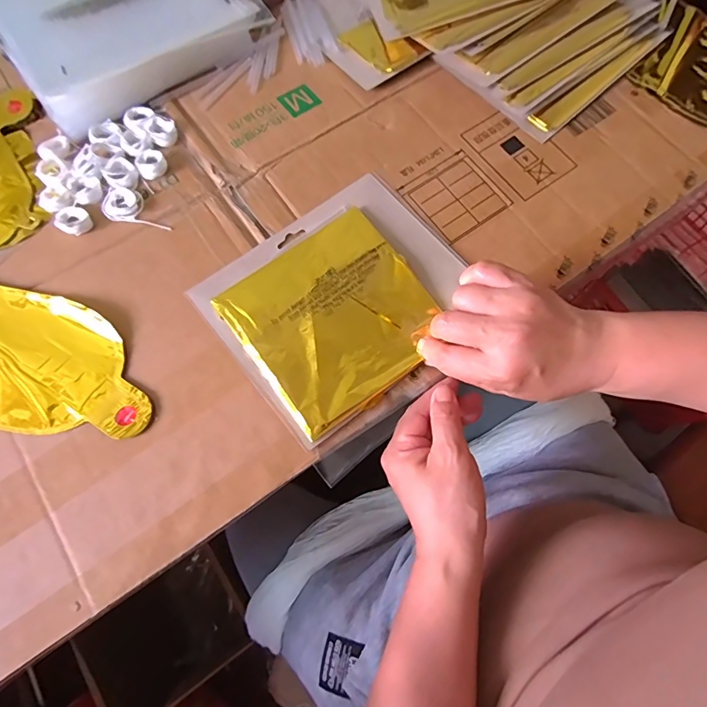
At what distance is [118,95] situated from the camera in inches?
16.72

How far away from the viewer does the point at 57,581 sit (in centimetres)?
30.1

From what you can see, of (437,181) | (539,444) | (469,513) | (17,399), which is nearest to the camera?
(469,513)

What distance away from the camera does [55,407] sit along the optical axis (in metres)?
0.337

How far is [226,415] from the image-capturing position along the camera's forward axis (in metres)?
0.333

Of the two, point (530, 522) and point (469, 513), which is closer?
point (469, 513)

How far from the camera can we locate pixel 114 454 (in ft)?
1.063

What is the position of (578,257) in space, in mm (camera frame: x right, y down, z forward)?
(191, -82, 377)

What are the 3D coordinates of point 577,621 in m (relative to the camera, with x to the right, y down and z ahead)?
(0.135, 0.162, 0.265)

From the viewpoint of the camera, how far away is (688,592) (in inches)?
8.26

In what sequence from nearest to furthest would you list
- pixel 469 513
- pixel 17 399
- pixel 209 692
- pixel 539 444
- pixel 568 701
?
pixel 568 701 < pixel 469 513 < pixel 17 399 < pixel 539 444 < pixel 209 692

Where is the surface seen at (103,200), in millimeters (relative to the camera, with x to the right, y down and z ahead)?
(-222, -135, 397)

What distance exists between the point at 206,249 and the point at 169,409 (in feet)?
0.455

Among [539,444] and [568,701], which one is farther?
[539,444]

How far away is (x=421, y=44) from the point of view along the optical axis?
432mm

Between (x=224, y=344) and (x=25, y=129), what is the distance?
0.316 meters

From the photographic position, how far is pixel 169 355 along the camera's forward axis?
348mm

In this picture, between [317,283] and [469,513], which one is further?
[317,283]

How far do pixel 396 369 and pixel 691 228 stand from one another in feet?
2.724

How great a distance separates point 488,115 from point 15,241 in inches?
17.52

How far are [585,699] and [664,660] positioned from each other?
3.7 centimetres

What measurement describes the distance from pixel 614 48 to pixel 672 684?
510mm

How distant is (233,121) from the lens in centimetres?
43.0
